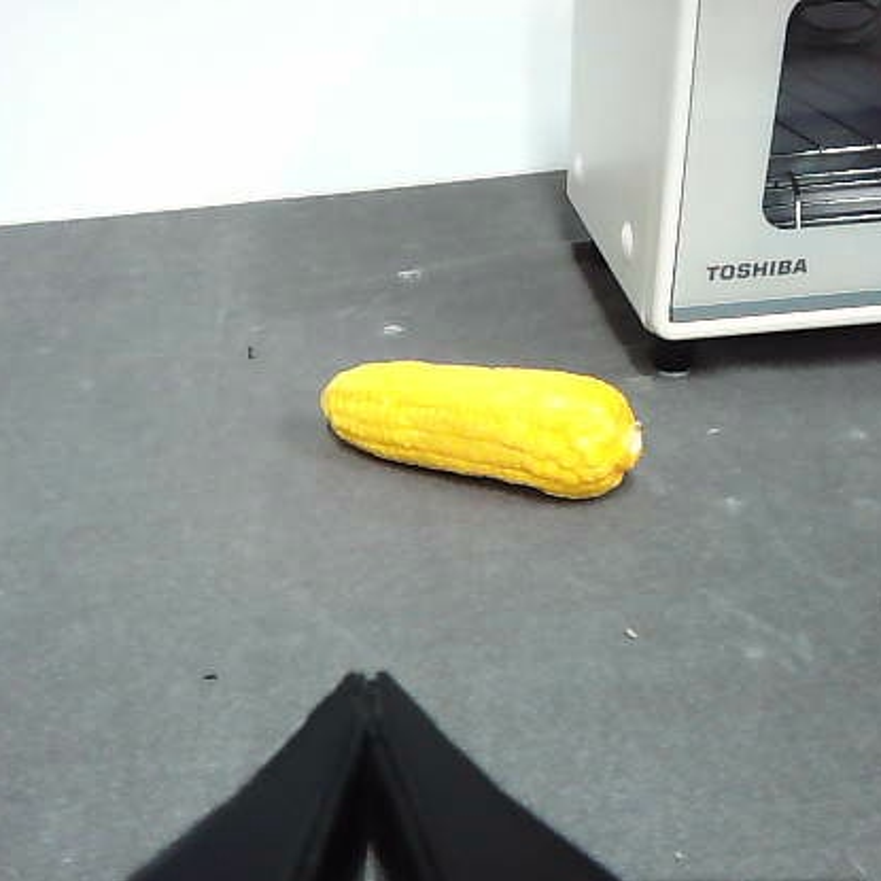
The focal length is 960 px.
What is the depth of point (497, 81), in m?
0.688
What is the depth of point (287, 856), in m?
0.084
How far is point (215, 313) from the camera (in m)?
0.548
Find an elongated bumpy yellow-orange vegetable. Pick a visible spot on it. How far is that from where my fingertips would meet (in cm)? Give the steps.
Where the fingertips would meet: at (374, 742), depth ≈ 12.3 cm
Elongated bumpy yellow-orange vegetable: at (559, 434), depth ≈ 34.3 cm
Forward = object depth − fingertip depth = 34.3 − 12.3 = 22.0 cm
Right of the fingertips ≈ 6.8 cm
Down from the fingertips ≈ -5.7 cm
Straight-line distance = √(forward² + right² + down²) = √(22.0² + 6.8² + (-5.7)²) = 23.7 cm
